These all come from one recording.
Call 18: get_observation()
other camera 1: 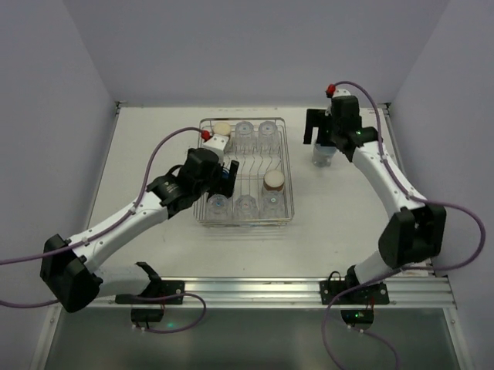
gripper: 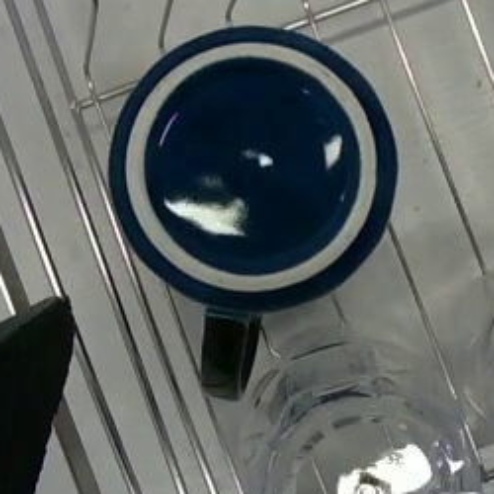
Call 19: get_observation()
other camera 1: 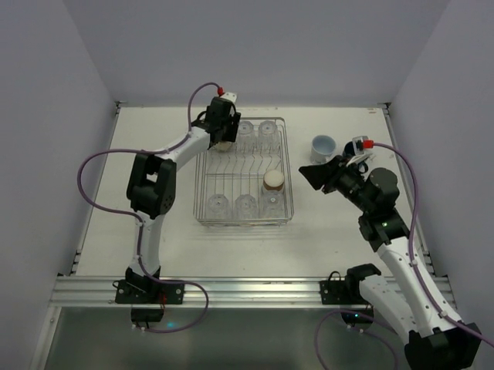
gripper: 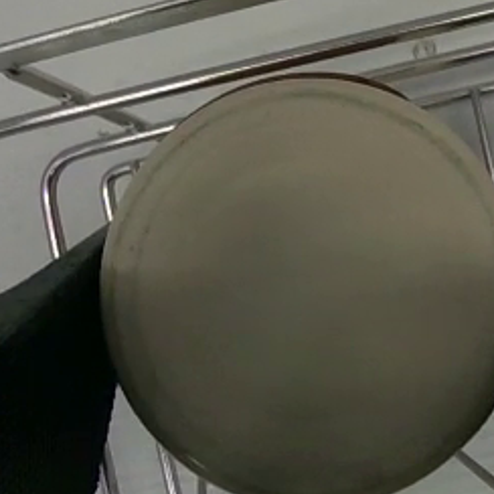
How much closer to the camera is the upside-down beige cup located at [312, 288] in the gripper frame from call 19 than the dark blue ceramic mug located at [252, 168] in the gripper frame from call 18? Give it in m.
0.104
